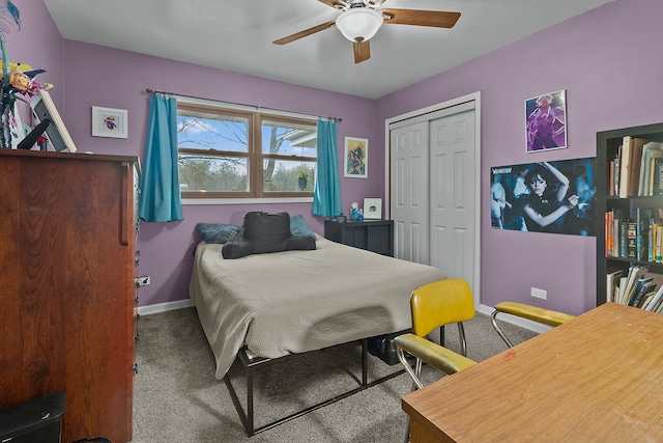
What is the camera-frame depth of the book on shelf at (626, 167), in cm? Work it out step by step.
Opposite edges: (627, 136), (622, 198)
Actual size parallel to the image plane: about 37.2 cm
Size in pixels = sqrt((627 - 622)^2 + (198 - 136)^2) = 62 px
Focal length: about 320 px
Depth = focal length * actual size / size in pixels = 320 * 37.2 / 62 = 192.0 cm
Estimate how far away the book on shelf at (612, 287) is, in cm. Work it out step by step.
Opposite edges: (614, 271), (613, 301)
Actual size parallel to the image plane: about 19.0 cm
Size in pixels = sqrt((614 - 613)^2 + (301 - 271)^2) = 30 px
Depth = focal length * actual size / size in pixels = 320 * 19.0 / 30 = 202.7 cm
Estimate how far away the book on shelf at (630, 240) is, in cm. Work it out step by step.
Opposite edges: (631, 221), (630, 258)
Actual size parallel to the image plane: about 21.9 cm
Size in pixels = sqrt((631 - 630)^2 + (258 - 221)^2) = 37 px
Depth = focal length * actual size / size in pixels = 320 * 21.9 / 37 = 189.4 cm
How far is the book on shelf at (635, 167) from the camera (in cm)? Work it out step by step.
Opposite edges: (638, 138), (631, 196)
Actual size parallel to the image plane: about 35.3 cm
Size in pixels = sqrt((638 - 631)^2 + (196 - 138)^2) = 58 px
Depth = focal length * actual size / size in pixels = 320 * 35.3 / 58 = 194.8 cm
